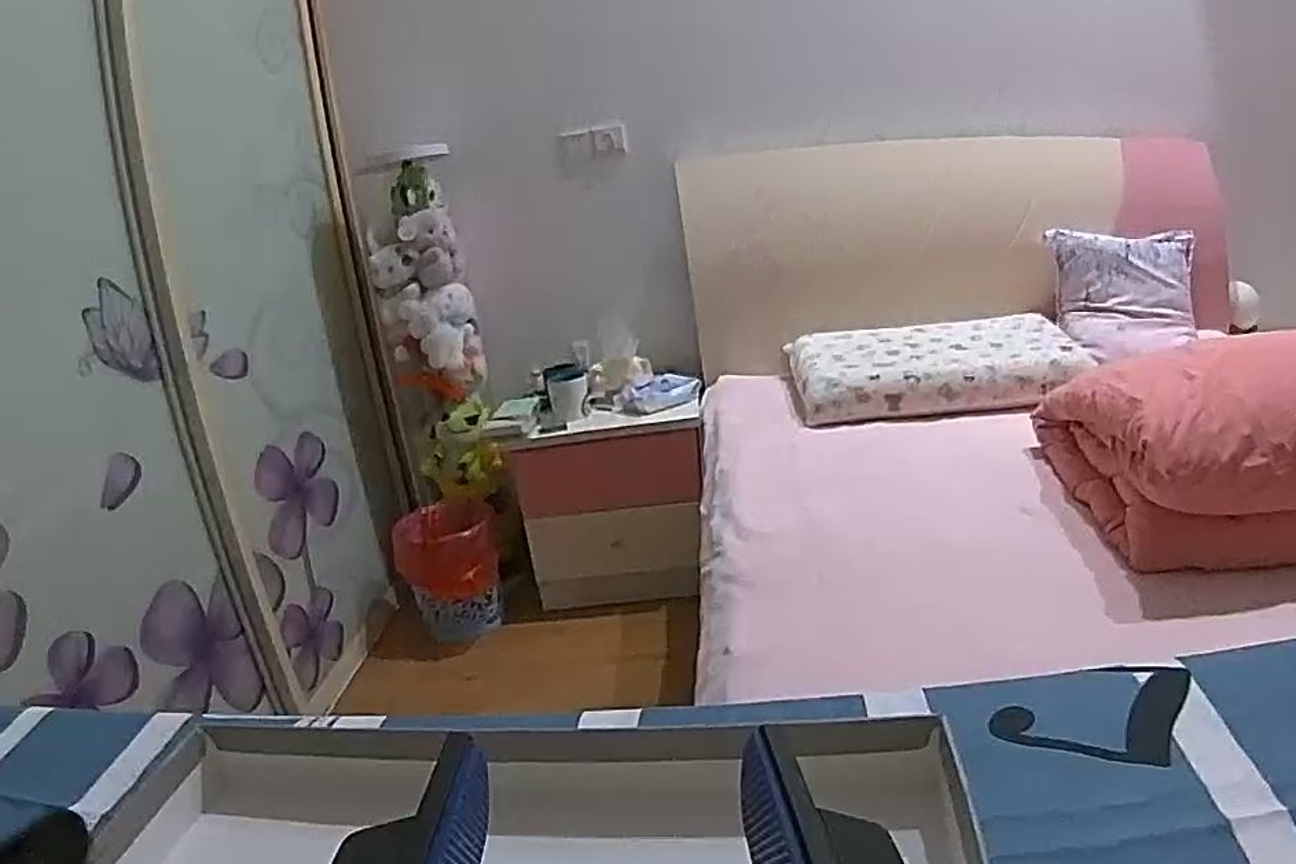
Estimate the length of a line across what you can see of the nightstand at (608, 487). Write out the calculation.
Actual span ≈ 46.1 cm
Endpoints: (601, 413), (619, 601)
Apparent span = √((619 − 601)² + (601 − 413)²) = 189 px
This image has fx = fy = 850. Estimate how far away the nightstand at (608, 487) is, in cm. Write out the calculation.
Depth = focal length × actual span / apparent span = 850 × 46.1 / 189 = 207.3 cm
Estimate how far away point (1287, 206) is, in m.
1.730
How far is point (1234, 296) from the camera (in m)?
1.781
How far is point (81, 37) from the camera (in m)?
1.088
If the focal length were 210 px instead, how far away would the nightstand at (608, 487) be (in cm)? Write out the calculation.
Depth = focal length × actual span / apparent span = 210 × 46.1 / 189 = 51.2 cm
